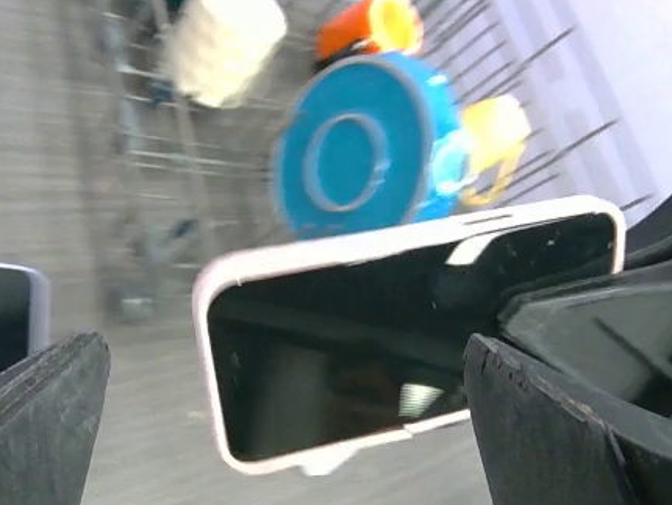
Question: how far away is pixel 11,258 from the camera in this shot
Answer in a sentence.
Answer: That's 43.8 cm.

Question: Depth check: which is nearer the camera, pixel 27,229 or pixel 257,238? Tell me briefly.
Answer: Pixel 27,229, by the look of it.

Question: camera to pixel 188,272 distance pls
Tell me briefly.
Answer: Around 53.3 cm.

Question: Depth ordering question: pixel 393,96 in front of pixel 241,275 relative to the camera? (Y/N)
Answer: N.

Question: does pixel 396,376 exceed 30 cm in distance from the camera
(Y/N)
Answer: N.

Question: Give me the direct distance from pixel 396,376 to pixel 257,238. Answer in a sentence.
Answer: I'd say 41.0 cm.

